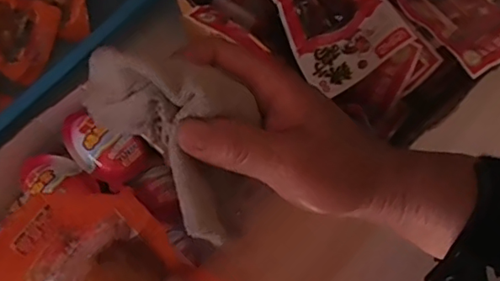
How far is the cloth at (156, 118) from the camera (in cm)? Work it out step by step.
Edge pixels: (93, 53), (239, 231)
Actual span ≈ 11.2 cm
Span in the image = √((239 − 93)² + (231 − 53)²) = 230 px
Focal length ≈ 540 px
Depth = focal length × actual span / span in the image = 540 × 11.2 / 230 = 26.3 cm
